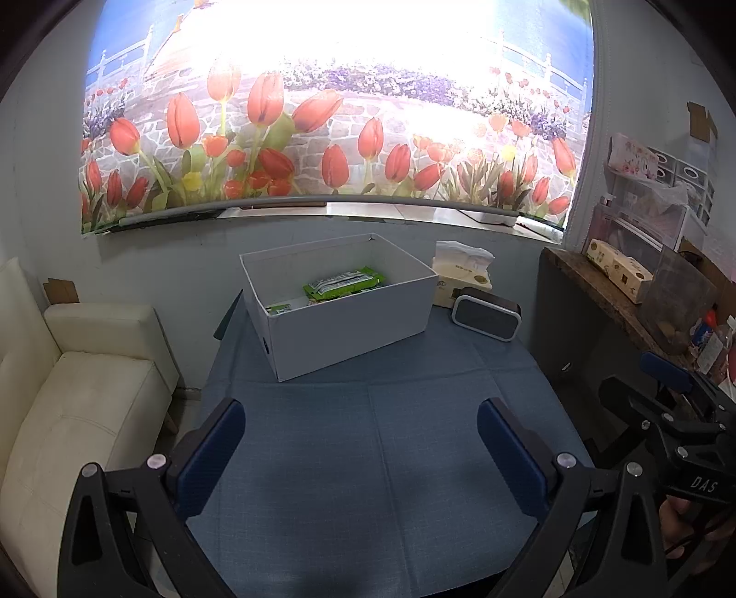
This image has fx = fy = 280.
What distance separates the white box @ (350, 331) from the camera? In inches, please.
16.4 in.
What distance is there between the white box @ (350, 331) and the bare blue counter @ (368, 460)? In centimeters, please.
18.6 cm.
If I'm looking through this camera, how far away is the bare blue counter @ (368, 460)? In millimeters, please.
311 mm.
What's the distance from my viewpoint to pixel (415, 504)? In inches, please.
10.5 in.
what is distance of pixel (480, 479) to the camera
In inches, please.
11.5 in.
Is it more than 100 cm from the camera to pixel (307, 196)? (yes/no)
No.
